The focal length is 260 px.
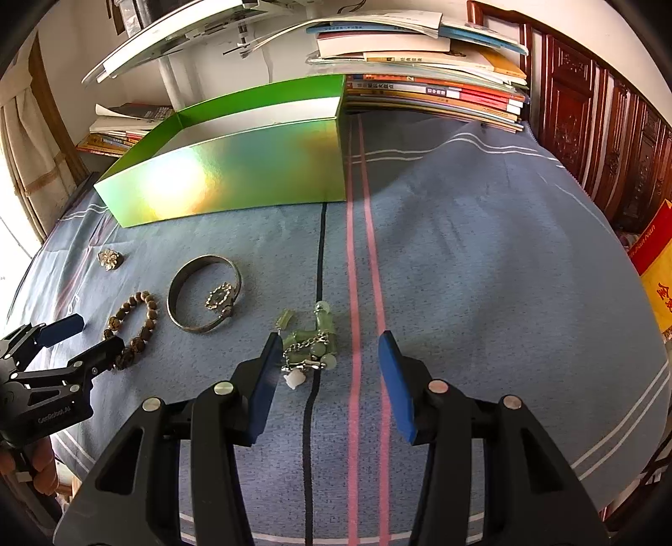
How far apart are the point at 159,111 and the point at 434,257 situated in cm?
67.5

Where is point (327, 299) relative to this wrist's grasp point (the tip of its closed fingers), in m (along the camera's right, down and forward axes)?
(-0.004, -0.021, 0.024)

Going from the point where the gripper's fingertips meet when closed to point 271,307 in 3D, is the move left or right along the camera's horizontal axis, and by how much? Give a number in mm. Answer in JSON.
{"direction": "left", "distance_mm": 38}

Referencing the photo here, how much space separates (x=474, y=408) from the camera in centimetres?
6.7

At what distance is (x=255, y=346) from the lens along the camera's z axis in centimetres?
13.9

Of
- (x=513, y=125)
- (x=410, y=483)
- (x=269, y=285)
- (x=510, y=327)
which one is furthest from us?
(x=513, y=125)

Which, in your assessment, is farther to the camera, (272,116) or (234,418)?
(272,116)

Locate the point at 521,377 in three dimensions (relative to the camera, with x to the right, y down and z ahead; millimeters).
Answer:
(103, 57, 104)

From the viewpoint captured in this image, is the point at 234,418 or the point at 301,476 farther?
the point at 301,476

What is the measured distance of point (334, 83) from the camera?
0.905 ft

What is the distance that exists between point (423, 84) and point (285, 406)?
1.309ft

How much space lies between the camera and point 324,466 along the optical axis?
9.4 centimetres

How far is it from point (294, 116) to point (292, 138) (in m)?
0.198

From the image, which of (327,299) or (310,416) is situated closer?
(310,416)

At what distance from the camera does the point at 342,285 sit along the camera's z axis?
0.516 ft

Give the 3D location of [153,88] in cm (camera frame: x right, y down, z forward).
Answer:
(-47.2, -48.5, 42.4)

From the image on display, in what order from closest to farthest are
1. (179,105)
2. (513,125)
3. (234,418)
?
1. (234,418)
2. (513,125)
3. (179,105)

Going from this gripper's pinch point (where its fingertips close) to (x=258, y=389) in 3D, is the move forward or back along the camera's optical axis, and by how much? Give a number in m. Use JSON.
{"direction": "back", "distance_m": 0.051}

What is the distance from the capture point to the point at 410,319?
0.138 m

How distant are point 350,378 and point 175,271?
16.0 cm

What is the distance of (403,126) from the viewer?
271 mm

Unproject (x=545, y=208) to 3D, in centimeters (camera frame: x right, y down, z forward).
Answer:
(20.2, -6.0, 17.7)

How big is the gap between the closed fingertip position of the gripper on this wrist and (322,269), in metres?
0.054

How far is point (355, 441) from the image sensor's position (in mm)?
101

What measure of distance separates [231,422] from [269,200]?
179mm

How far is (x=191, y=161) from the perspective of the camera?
17.3 cm

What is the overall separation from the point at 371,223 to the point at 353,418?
0.129m
